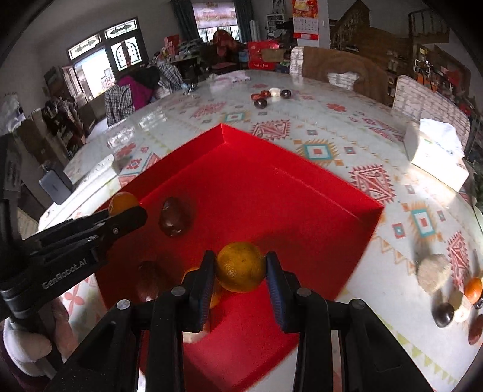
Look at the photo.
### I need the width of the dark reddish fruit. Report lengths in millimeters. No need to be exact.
31 millimeters.

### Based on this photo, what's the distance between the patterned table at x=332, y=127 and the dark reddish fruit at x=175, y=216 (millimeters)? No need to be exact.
303 millimeters.

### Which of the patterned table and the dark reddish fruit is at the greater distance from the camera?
The patterned table.

